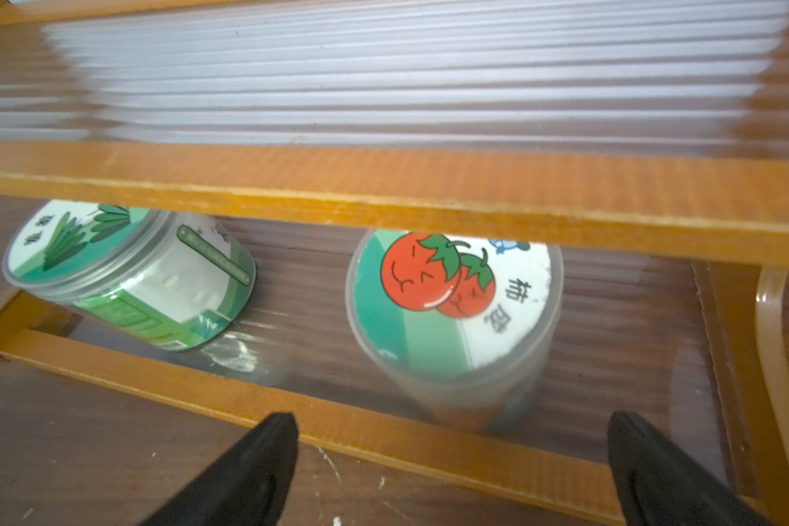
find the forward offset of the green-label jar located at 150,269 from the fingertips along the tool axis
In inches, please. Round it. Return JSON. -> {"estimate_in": 4}
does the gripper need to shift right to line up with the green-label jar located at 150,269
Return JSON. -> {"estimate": false}
